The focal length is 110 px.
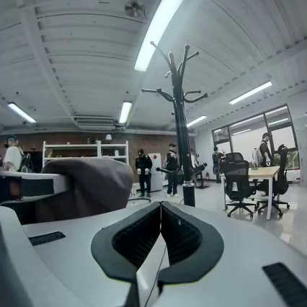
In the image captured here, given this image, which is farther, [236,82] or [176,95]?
[236,82]

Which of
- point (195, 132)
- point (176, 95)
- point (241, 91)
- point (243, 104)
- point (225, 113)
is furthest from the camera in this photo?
point (195, 132)

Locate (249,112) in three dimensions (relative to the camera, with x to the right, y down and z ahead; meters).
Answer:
(2.600, -1.143, 2.185)

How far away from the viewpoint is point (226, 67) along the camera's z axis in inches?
47.49

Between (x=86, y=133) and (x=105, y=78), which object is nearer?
(x=105, y=78)

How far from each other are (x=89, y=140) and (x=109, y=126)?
687 millimetres

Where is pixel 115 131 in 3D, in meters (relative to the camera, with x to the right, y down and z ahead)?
(-1.202, -0.692, 3.305)

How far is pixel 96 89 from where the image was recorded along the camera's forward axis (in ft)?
5.699

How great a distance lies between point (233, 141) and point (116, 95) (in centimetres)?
351.7

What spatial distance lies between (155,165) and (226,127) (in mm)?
2657

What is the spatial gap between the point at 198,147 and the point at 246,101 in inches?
83.57

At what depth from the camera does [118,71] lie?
1407 millimetres

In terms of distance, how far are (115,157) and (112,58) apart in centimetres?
239.8

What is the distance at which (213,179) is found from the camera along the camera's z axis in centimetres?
339.7

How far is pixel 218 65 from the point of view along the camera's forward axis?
1211mm

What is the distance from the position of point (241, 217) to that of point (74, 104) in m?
3.740

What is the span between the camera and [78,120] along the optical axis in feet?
8.392

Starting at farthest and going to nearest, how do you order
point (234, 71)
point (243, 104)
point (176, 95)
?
point (243, 104) → point (234, 71) → point (176, 95)

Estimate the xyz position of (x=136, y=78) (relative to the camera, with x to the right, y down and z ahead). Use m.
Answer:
(-0.301, -1.261, 1.591)

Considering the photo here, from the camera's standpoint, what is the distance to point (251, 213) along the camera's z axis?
3.269 ft

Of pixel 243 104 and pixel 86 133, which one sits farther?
pixel 86 133

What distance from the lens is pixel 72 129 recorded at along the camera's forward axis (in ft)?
9.188

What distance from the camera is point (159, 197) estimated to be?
8.690 ft
